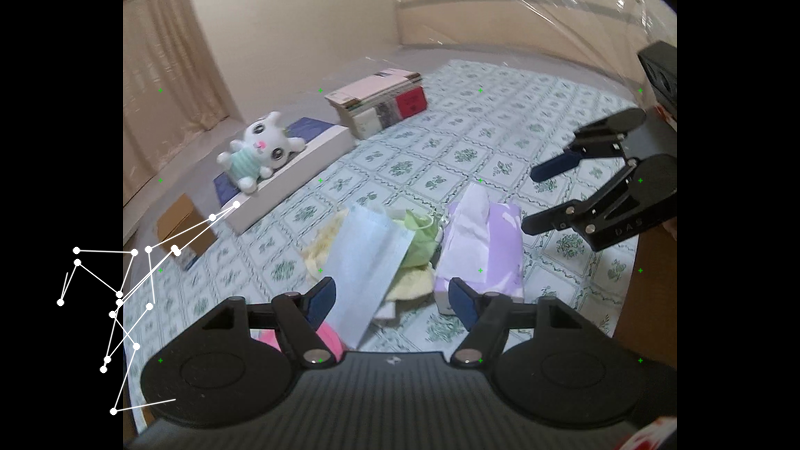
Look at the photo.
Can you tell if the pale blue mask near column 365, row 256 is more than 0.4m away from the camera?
No

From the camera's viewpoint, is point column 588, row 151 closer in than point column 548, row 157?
Yes

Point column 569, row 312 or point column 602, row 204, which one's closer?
Point column 569, row 312

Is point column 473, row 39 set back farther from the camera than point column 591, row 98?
Yes

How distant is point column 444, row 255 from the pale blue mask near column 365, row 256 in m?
0.092m

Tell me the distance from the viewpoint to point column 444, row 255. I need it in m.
0.285m

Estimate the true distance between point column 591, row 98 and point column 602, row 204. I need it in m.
0.814m

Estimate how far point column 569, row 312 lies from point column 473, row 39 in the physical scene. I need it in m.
1.627m

